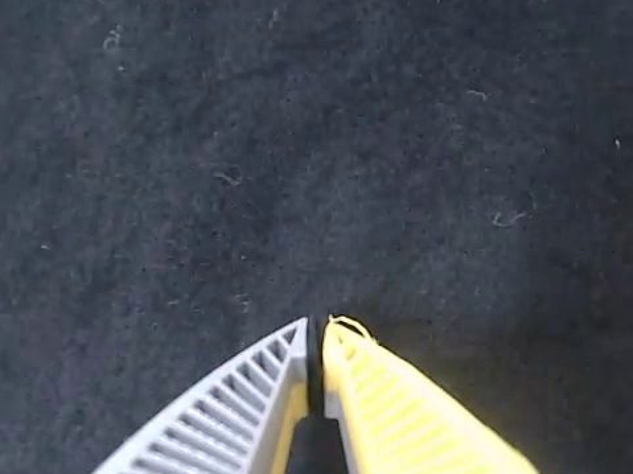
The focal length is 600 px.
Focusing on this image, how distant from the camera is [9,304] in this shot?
148 mm

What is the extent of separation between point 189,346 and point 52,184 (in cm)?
5.3

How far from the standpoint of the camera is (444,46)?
0.480 ft

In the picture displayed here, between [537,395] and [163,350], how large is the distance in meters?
0.086

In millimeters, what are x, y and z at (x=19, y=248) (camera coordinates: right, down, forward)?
(-72, 3, 150)

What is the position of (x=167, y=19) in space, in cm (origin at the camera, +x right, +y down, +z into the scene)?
(-3.8, -5.5, 15.5)

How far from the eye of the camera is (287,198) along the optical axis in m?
0.145

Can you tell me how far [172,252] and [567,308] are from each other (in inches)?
3.67

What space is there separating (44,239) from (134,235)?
22 millimetres

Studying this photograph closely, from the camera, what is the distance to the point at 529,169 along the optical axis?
0.459 ft

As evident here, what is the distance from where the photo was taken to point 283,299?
0.142 meters

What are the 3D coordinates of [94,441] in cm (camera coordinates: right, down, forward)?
(-5.1, 4.7, 14.2)

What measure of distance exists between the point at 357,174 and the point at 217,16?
5.4 centimetres

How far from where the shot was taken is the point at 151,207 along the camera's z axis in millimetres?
148

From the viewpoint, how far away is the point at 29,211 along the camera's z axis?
0.151 meters

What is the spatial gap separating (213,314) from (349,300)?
32 mm

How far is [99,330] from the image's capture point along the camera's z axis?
145 millimetres

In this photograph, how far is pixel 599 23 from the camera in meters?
0.142
